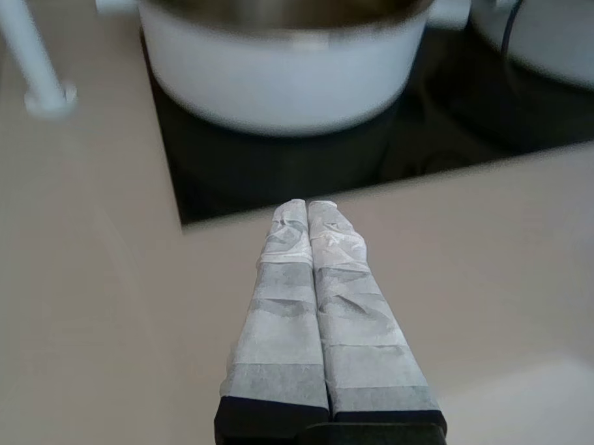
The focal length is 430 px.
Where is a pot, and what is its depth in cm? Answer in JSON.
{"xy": [280, 67], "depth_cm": 39.7}
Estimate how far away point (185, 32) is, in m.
0.390
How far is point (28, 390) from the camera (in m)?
0.308
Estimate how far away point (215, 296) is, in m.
0.356
